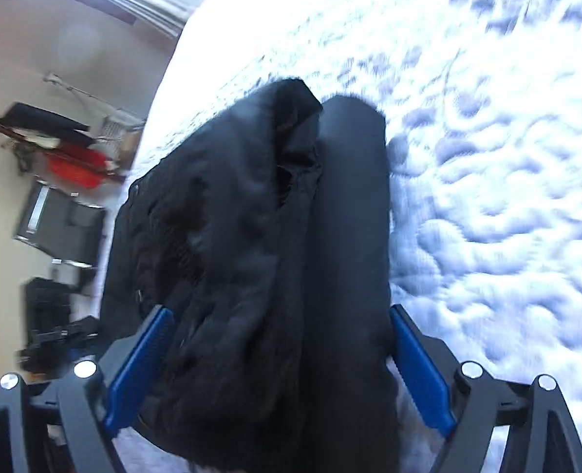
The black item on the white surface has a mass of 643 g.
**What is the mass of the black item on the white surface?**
The black item has a mass of 643 g.

**What is the depth value of pixel (435, 411)?**
7 cm

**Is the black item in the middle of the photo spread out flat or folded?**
Folded up

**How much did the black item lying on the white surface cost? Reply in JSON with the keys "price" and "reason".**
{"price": null, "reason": "The photo can't show what the item cost."}

**Distance of the spot @ (58, 223) from the lens?**
150 cm

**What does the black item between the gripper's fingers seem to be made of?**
It seems to be made of soft fabric.

**What's the distance from my viewpoint to pixel (54, 230)?**
145 cm

